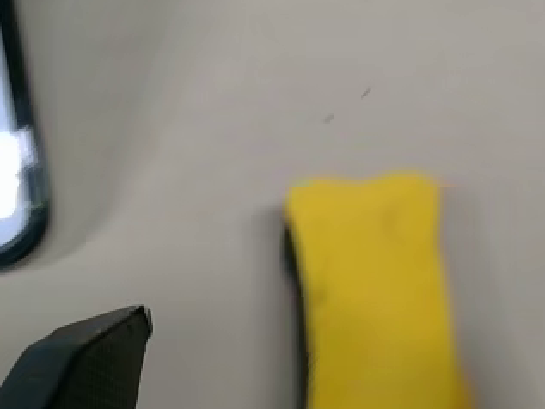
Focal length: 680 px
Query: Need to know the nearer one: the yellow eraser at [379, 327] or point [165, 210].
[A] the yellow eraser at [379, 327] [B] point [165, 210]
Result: A
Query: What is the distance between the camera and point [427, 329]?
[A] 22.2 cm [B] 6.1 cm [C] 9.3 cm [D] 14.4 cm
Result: D
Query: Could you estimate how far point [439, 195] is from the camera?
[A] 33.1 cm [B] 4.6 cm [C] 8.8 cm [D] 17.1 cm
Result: D
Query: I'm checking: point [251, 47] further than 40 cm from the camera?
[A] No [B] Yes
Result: A
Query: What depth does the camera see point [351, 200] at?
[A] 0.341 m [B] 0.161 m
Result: B
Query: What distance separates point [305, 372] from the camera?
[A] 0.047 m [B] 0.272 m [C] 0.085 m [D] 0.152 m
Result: D
